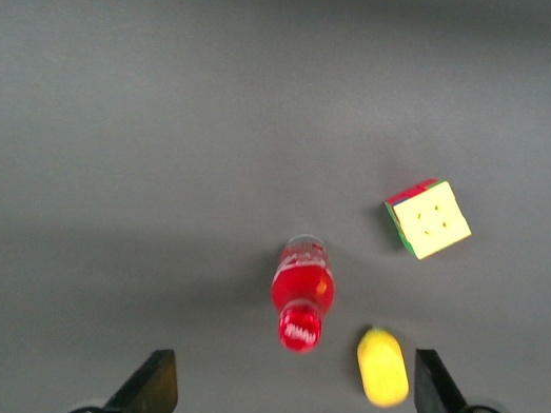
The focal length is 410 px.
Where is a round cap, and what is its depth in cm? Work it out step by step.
Position in the image: (298, 319)
Opposite edges: (300, 305), (300, 351)
Size in the image = 351 - 305 = 46 px
Real size: about 2.9 cm
Depth = focal length * real size / size in the image = 410 * 2.9 / 46 = 25.8 cm
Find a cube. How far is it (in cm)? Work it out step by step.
Position in the image: (425, 212)
Opposite edges: (413, 187), (442, 248)
Size in the image = sqrt((442 - 413)^2 + (248 - 187)^2) = 68 px
Real size: about 6.2 cm
Depth = focal length * real size / size in the image = 410 * 6.2 / 68 = 37.4 cm
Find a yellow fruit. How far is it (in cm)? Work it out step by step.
Position in the image: (378, 353)
Opposite edges: (374, 327), (390, 406)
Size in the image = sqrt((390 - 374)^2 + (406 - 327)^2) = 81 px
Real size: about 7.3 cm
Depth = focal length * real size / size in the image = 410 * 7.3 / 81 = 37.0 cm
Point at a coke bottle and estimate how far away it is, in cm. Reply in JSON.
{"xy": [303, 288], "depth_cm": 28.6}
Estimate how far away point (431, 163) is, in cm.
39.7
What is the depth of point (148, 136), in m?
0.386
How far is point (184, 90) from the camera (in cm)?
38.0
